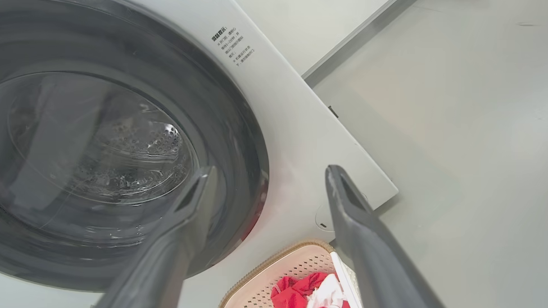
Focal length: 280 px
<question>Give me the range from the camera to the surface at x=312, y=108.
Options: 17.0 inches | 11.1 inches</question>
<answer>17.0 inches</answer>
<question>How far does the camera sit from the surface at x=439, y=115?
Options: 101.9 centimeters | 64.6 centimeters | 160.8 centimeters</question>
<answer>64.6 centimeters</answer>
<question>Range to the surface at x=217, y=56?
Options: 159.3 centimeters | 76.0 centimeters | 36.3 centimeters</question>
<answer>36.3 centimeters</answer>
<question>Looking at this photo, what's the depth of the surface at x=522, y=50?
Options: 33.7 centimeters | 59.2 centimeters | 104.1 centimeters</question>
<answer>59.2 centimeters</answer>
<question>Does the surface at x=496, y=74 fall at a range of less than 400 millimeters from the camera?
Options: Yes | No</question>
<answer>No</answer>
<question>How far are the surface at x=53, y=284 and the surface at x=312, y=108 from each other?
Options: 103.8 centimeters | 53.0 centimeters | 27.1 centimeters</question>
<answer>53.0 centimeters</answer>
